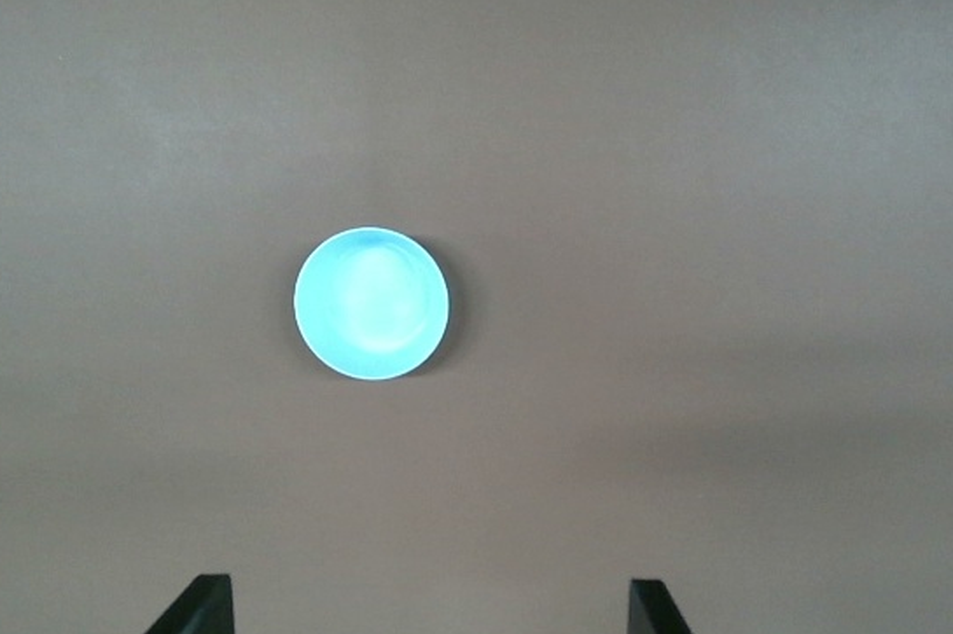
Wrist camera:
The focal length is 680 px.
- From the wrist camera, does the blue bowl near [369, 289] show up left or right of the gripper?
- The answer is left.
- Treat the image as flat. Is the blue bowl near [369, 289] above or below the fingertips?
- In the image, the blue bowl near [369, 289] is above the fingertips.
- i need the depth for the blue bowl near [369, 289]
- 22.1 inches, roughly.
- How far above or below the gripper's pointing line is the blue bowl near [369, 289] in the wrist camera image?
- Jog 2.5 inches up.
